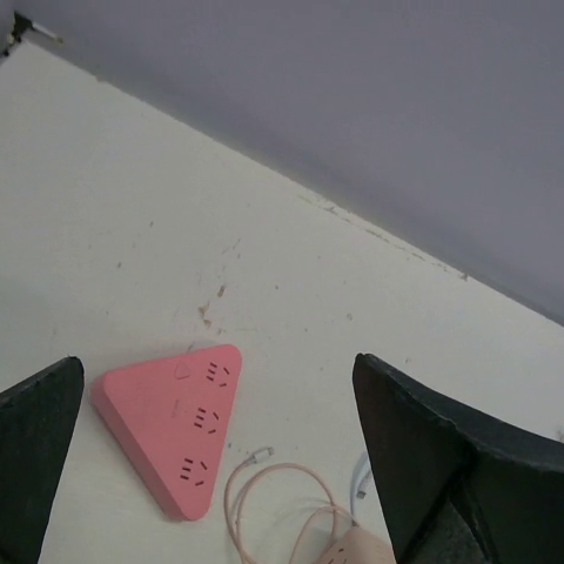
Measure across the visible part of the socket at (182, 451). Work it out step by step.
Actual size ≈ 12.4 cm
Endpoints: (162, 359), (197, 519)
Size in pixels = sqrt((197 - 162)^2 + (519 - 359)^2) = 164 px
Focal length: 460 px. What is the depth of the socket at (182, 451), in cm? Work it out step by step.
Depth = focal length * actual size / size in pixels = 460 * 12.4 / 164 = 34.8 cm
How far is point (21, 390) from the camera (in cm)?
11.0
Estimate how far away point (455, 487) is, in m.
0.080
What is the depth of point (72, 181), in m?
0.462
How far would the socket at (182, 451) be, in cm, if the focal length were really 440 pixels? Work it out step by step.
Depth = focal length * actual size / size in pixels = 440 * 12.4 / 164 = 33.3 cm
